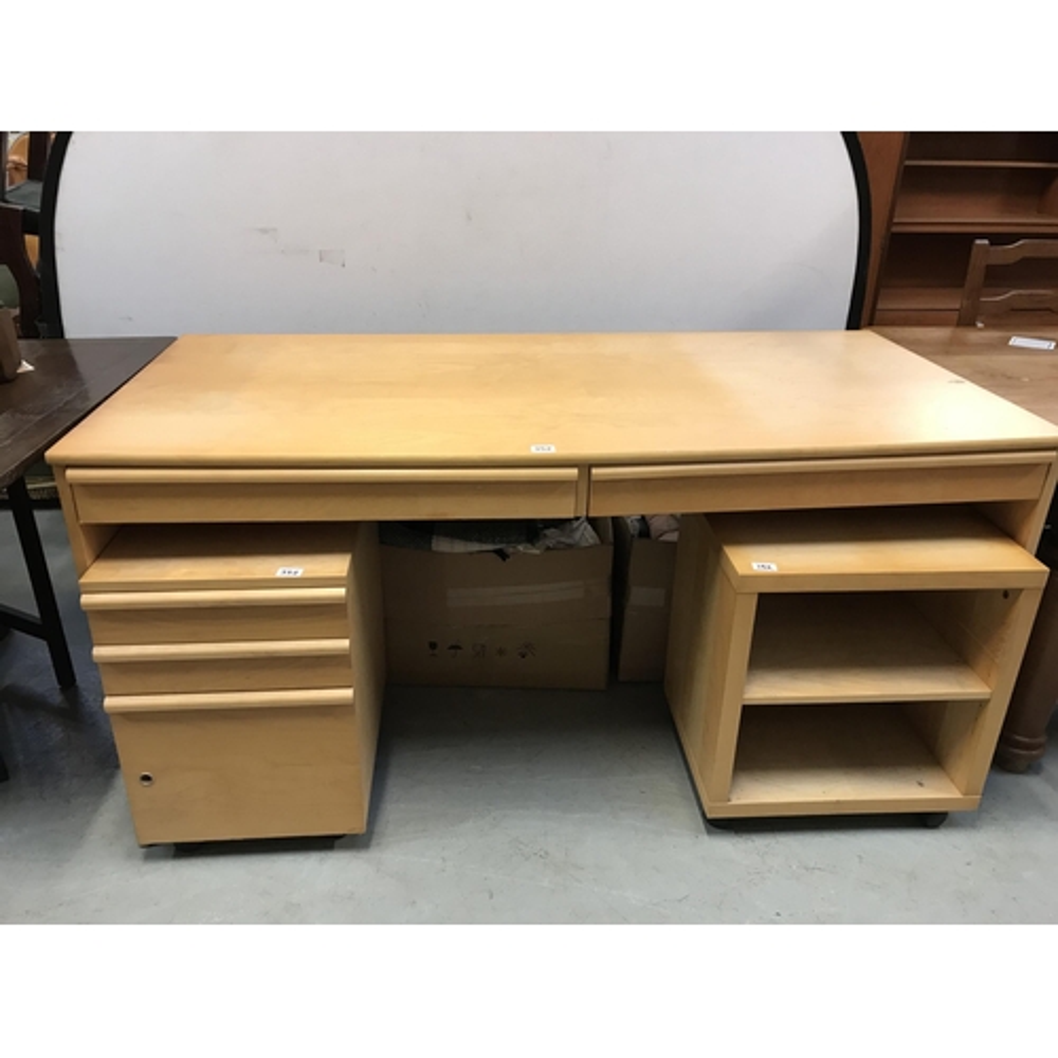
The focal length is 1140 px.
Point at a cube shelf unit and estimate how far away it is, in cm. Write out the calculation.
Pixel: (845, 659)
Endpoints: (671, 697), (1035, 608)
Span in the image = √((1035 − 671)² + (697 − 608)²) = 375 px
True span ≈ 67.0 cm
Distance = focal length × true span / span in the image = 1140 × 67.0 / 375 = 203.7 cm
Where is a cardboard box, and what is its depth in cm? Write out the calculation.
Pixel: (500, 616)
Endpoints: (386, 618), (610, 612)
Span in the image = √((610 − 386)² + (618 − 612)²) = 224 px
True span ≈ 46.5 cm
Distance = focal length × true span / span in the image = 1140 × 46.5 / 224 = 236.7 cm
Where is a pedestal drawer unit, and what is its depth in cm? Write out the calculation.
Pixel: (238, 676)
Endpoints: (208, 527), (271, 836)
Span in the image = √((271 − 208)² + (836 − 527)²) = 315 px
True span ≈ 51.6 cm
Distance = focal length × true span / span in the image = 1140 × 51.6 / 315 = 186.7 cm
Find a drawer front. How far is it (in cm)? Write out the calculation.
Pixel: (320, 494)
Endpoints: (75, 498), (574, 494)
Span in the image = √((574 − 75)² + (498 − 494)²) = 499 px
True span ≈ 78.7 cm
Distance = focal length × true span / span in the image = 1140 × 78.7 / 499 = 179.8 cm
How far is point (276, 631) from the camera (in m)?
1.822
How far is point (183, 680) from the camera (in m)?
1.846
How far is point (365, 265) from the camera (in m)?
2.500
